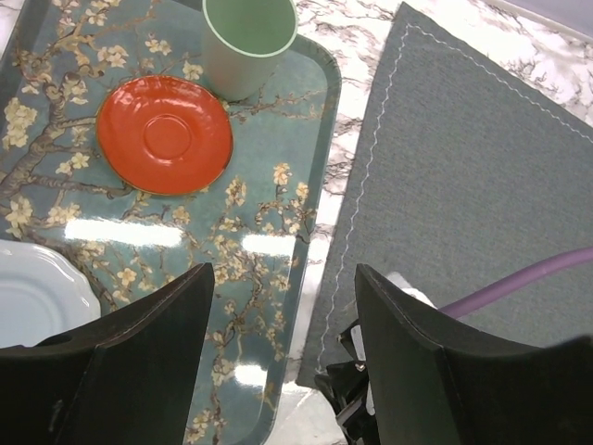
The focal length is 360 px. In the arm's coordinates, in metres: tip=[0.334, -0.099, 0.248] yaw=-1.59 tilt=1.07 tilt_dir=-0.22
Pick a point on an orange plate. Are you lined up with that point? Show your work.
Orange plate: pixel (163, 130)
Where the gripper would land if lowered vertically: (216, 279)
Error right in the picture ≈ -0.057 m
Error up in the picture ≈ 0.139 m
Picture right, in the arm's axes = (cos(yaw), sin(yaw)) = (cos(-1.59), sin(-1.59)) = (-0.019, -1.000)
Picture up, in the arm's axes = (-sin(yaw), cos(yaw)) = (1.000, -0.019)
Move = error right × picture right + error up × picture up = -0.057 × (-0.019, -1.000) + 0.139 × (1.000, -0.019) = (0.140, 0.054) m
New position = tip + move = (0.334, -0.099) + (0.140, 0.054) = (0.474, -0.045) m
Distance to move = √(0.140² + 0.054²) = 0.150 m
Lined up (within 0.02 m)? 0.150 ≥ 0.02, so no
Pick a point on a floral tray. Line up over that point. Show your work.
Floral tray: pixel (72, 50)
Where the gripper would land if lowered vertically: (216, 279)
Error right in the picture ≈ -0.142 m
Error up in the picture ≈ 0.213 m
Picture right, in the arm's axes = (cos(yaw), sin(yaw)) = (cos(-1.59), sin(-1.59)) = (-0.019, -1.000)
Picture up, in the arm's axes = (-sin(yaw), cos(yaw)) = (1.000, -0.019)
Move = error right × picture right + error up × picture up = -0.142 × (-0.019, -1.000) + 0.213 × (1.000, -0.019) = (0.216, 0.138) m
New position = tip + move = (0.334, -0.099) + (0.216, 0.138) = (0.550, 0.039) m
Distance to move = √(0.216² + 0.138²) = 0.256 m
Lined up already (within 0.02 m)? 0.256 ≥ 0.02, so no
